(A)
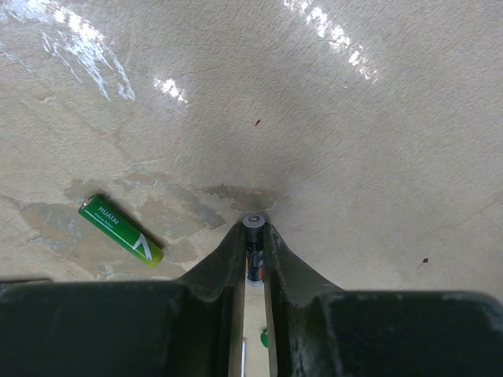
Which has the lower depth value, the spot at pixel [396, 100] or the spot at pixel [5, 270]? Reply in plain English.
Should be the spot at pixel [396, 100].

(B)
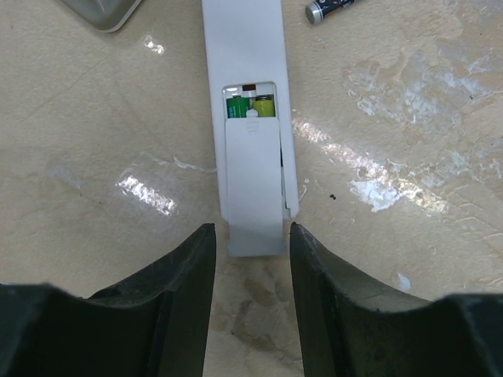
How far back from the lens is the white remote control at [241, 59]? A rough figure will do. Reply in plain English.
It's about 15 cm away.

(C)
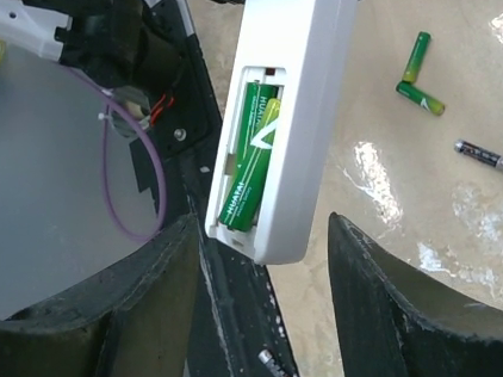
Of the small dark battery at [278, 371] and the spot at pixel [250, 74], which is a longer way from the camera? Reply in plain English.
The small dark battery at [278, 371], by depth.

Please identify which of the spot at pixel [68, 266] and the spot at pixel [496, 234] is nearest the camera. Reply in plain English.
The spot at pixel [496, 234] is closer.

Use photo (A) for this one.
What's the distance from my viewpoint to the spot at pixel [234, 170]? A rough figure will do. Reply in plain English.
The depth is 13 cm.

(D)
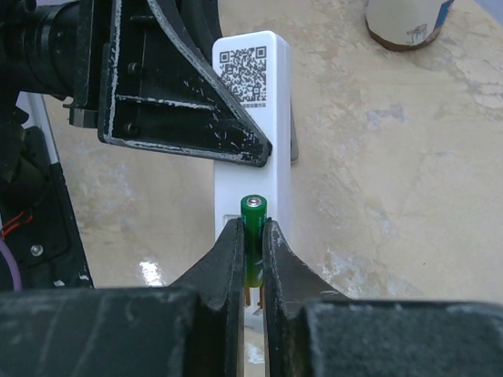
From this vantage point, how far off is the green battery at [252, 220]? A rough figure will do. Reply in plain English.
Depth: 14 cm.

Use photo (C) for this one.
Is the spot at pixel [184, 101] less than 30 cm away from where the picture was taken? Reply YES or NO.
NO

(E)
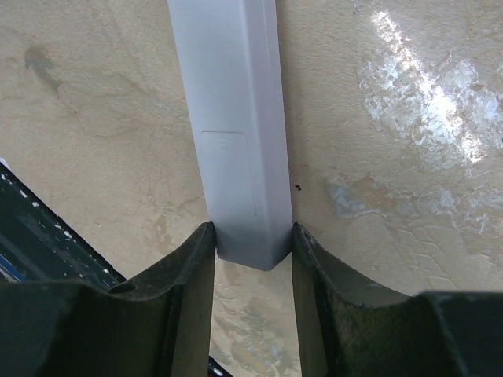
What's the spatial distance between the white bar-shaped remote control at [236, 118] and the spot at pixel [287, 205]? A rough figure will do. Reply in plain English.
About 5 cm.

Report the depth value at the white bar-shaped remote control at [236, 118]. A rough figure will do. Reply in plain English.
Roughly 11 cm from the viewpoint.

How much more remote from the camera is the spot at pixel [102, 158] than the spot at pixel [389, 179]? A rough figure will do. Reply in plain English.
Roughly 3 cm.

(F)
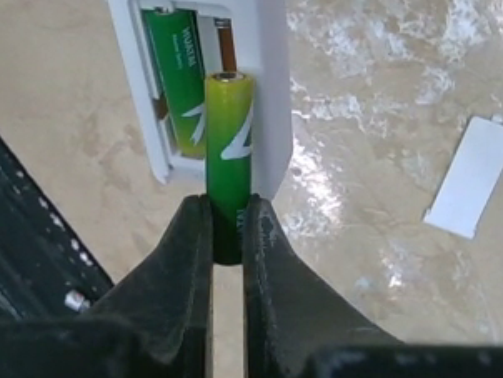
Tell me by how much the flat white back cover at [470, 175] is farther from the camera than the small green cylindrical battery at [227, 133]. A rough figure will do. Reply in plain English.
The flat white back cover at [470, 175] sits 20 cm further back.

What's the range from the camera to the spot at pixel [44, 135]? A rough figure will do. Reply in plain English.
37 cm.

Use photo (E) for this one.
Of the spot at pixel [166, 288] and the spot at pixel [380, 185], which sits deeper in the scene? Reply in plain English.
The spot at pixel [380, 185], it's more distant.

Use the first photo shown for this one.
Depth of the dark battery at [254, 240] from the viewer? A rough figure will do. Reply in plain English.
It's 14 cm away.

